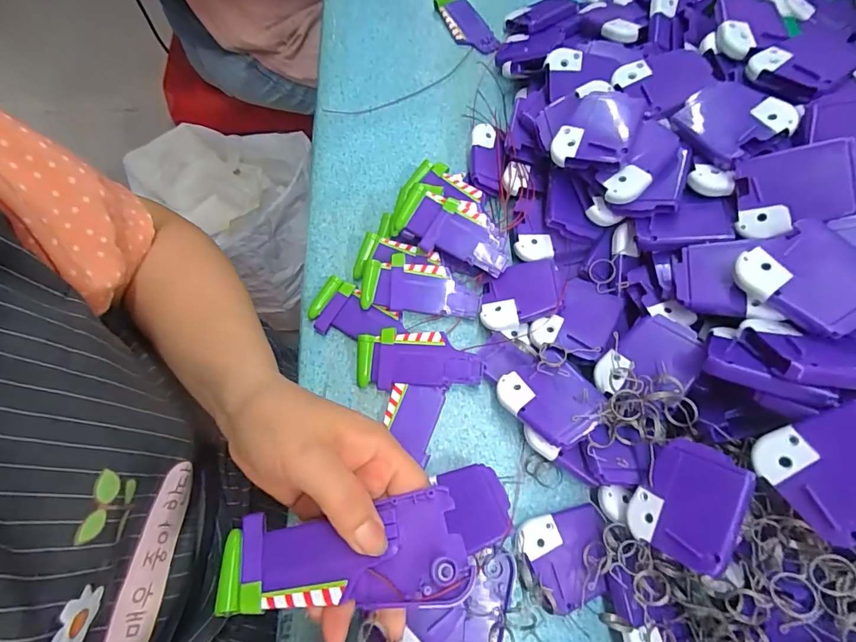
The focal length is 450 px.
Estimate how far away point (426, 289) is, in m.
0.333
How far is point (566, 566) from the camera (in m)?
0.268
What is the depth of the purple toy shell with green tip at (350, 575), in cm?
22.4
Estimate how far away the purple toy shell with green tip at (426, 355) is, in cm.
32.7
